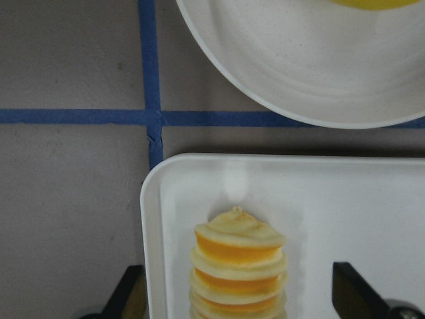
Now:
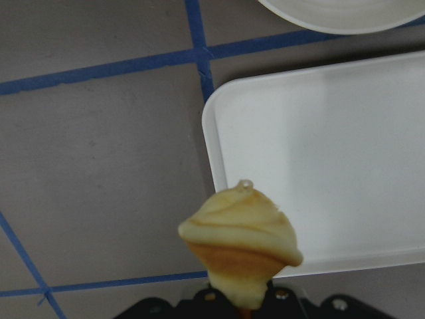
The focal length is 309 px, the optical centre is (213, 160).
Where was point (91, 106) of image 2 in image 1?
[15, 153]
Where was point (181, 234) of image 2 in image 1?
moved
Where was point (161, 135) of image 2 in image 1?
[94, 201]
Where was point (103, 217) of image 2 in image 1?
[8, 287]
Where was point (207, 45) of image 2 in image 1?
[162, 109]
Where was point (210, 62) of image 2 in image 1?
[162, 128]
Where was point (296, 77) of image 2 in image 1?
[261, 162]
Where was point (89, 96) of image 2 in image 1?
[14, 141]
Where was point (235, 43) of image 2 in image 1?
[194, 112]
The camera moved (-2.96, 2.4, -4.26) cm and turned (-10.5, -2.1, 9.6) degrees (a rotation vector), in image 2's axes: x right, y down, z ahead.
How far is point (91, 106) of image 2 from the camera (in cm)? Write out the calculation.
In image 1: (15, 153)
Lens distortion: small
With the camera's turn undone = (15, 153) rotated by (10.5, 2.1, -9.6) degrees = (25, 129)
Disparity in x = 25 - 91 = -66 px
Pixels from centre = 25 - 213 = -188 px
Depth = (focal length × move right - pixels from centre × move ahead) / disparity = (309 × (-2.96) - (-188) × (-4.26)) / (-66) = (-914.64 - 800.88) / (-66) = -1715.52 / (-66) = 26.0 cm
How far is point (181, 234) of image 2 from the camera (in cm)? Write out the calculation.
In image 1: it moved, so can't triangulate
Estimated depth ≈ 11.1 cm
